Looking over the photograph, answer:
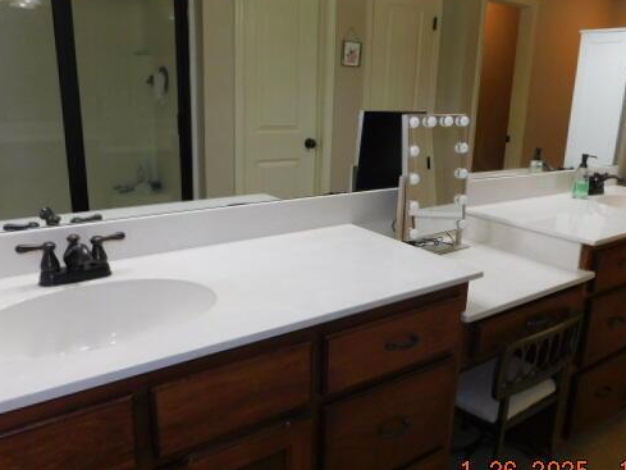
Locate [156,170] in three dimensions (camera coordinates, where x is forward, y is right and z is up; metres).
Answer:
(1.47, -0.44, 0.18)

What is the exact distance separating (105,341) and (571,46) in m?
2.31

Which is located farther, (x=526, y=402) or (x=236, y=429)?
(x=526, y=402)

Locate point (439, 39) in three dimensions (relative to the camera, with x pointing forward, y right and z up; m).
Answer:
(1.87, 0.46, 0.71)

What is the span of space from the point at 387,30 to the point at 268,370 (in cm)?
124

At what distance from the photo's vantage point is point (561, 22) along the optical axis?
7.55 ft

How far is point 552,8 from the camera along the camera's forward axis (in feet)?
7.38

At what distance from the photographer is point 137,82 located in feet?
4.54

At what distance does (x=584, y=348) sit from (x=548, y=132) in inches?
41.8

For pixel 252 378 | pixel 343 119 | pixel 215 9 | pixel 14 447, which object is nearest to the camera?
pixel 14 447

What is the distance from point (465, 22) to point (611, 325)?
49.2 inches

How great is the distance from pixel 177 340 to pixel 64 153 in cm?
65

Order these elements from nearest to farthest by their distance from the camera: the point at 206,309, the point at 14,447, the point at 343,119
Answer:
the point at 14,447, the point at 206,309, the point at 343,119

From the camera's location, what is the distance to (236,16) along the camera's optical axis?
57.6 inches

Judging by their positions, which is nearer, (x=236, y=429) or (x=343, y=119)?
(x=236, y=429)

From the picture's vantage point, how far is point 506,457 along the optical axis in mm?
1944

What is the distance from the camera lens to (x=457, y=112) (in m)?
1.98

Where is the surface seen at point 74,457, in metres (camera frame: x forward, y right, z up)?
(0.87, -0.39, -0.36)

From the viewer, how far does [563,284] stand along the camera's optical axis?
161 centimetres

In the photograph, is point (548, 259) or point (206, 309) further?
point (548, 259)

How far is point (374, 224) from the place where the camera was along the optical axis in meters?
1.85

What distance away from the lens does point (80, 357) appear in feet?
2.92

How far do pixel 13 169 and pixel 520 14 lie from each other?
197 cm
